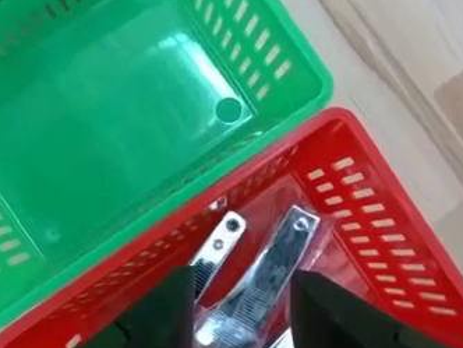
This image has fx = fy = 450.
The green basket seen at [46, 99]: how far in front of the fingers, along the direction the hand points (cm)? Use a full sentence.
The forward distance from the fingertips along the tool axis to the green basket seen at [46, 99] is 11.9 centimeters.
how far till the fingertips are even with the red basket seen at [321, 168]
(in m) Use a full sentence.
Along where the gripper points, the separation between its tips and the red basket seen at [321, 168] is 0.089 meters.
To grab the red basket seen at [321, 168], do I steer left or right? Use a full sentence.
The lateral correction needed for the red basket seen at [321, 168] is to the right.
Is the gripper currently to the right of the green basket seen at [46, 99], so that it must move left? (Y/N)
Y
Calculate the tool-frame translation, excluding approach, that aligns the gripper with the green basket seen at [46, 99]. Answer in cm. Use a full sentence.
The in-plane displacement from the gripper axis to the green basket seen at [46, 99] amounts to 8.2 centimeters to the left and 2.8 centimeters up.
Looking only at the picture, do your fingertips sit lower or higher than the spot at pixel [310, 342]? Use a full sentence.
The fingertips are higher in the picture.
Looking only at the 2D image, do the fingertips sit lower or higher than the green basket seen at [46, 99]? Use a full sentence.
In the 2D image, the fingertips appear lower than the green basket seen at [46, 99].
